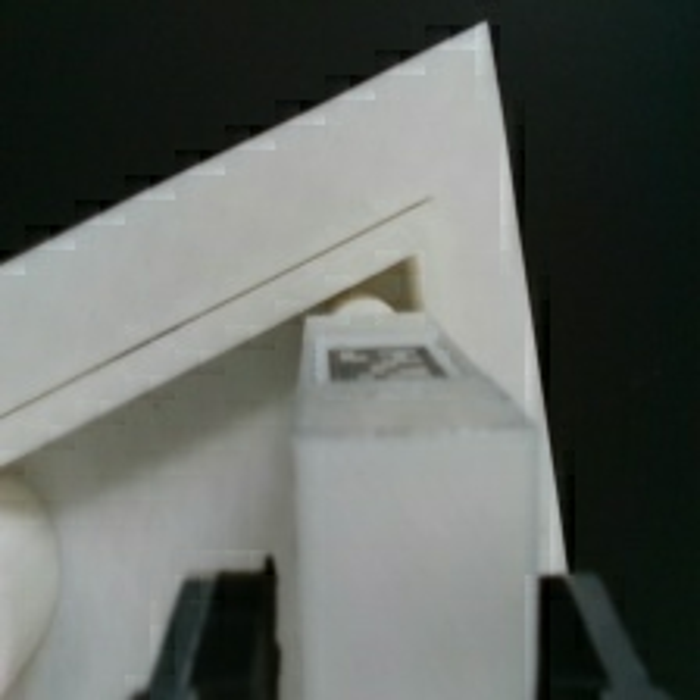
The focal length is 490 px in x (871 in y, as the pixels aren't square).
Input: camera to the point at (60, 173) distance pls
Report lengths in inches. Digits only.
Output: 6
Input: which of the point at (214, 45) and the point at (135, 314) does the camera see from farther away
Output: point at (214, 45)
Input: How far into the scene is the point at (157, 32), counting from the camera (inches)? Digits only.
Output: 6
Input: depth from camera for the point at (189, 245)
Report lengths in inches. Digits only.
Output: 5
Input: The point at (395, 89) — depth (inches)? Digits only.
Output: 5
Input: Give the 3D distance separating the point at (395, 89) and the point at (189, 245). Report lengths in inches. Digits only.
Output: 2
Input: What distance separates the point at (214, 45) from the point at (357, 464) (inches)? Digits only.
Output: 4
